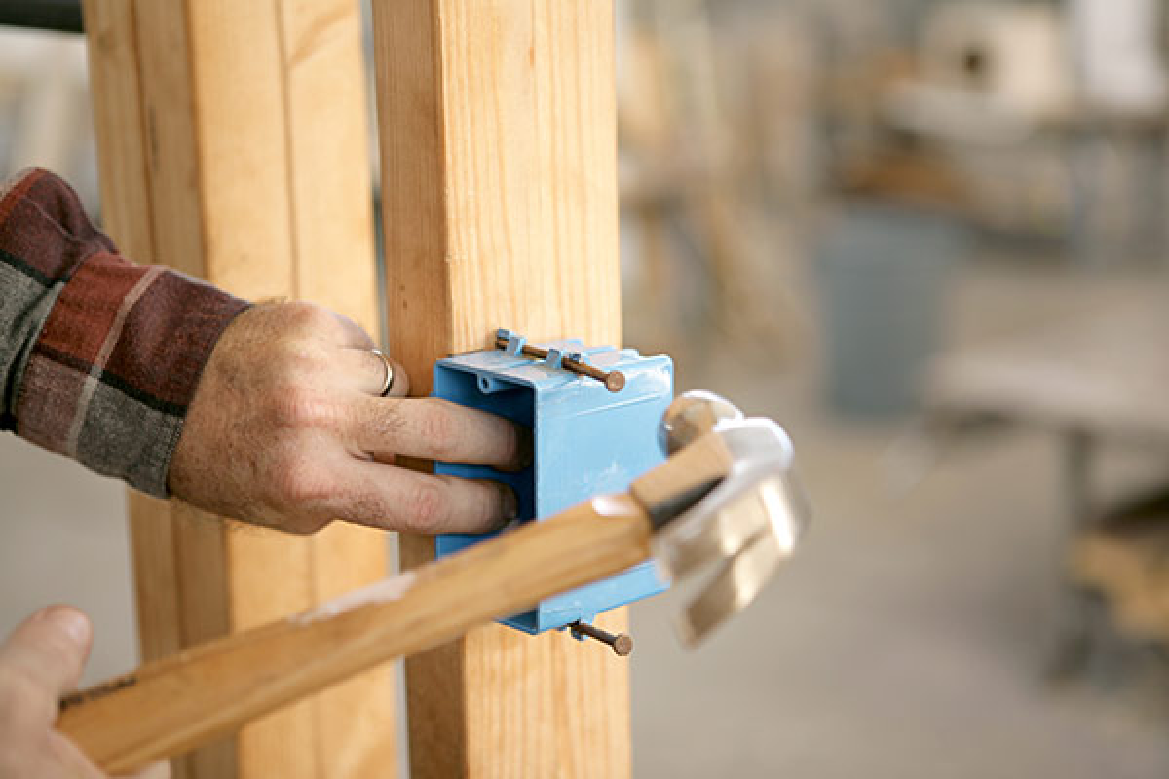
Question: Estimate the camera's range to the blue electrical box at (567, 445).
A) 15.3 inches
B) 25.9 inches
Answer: B)

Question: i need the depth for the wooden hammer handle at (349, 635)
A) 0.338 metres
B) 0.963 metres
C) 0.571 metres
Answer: C)

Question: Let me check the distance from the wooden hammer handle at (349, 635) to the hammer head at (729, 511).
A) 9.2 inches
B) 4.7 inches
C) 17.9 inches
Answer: B)

